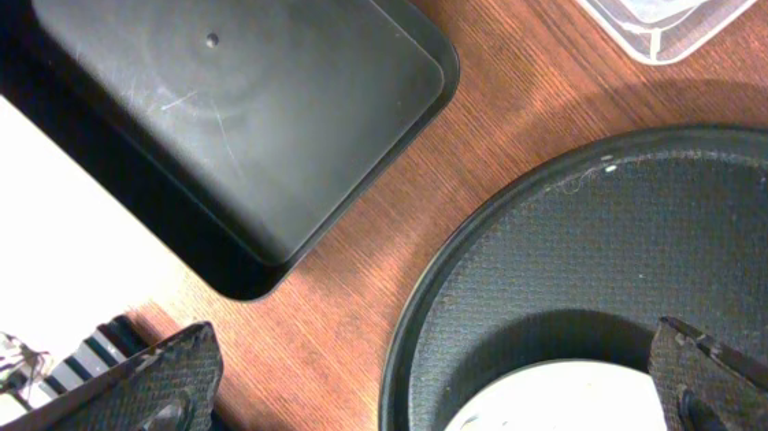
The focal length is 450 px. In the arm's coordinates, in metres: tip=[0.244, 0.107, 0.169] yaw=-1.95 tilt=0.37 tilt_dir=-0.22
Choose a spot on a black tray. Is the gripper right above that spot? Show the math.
Black tray: pixel (266, 71)
Going straight down, the gripper lands at: (457, 217)
Gap right in the picture ≈ -0.117 m
Gap up in the picture ≈ 0.088 m
Picture right, in the arm's axes = (cos(yaw), sin(yaw)) = (cos(-1.95), sin(-1.95)) = (-0.370, -0.929)
Picture up, in the arm's axes = (-sin(yaw), cos(yaw)) = (0.929, -0.370)
Move = gap right × picture right + gap up × picture up = -0.117 × (-0.370, -0.929) + 0.088 × (0.929, -0.370) = (0.125, 0.076) m
New position = tip + move = (0.244, 0.107) + (0.125, 0.076) = (0.369, 0.183) m
Length of the move = √(0.125² + 0.076²) = 0.146 m
Lined up (within 0.02 m)? 0.146 ≥ 0.02, so no
